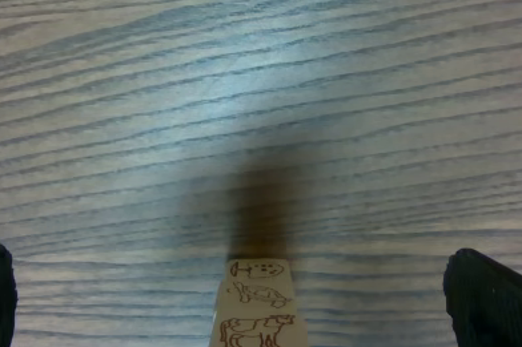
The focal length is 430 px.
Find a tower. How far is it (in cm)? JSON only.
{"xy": [257, 307], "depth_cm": 15.2}
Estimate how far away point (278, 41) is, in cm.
21.3
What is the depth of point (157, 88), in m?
0.21
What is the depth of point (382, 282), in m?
0.21
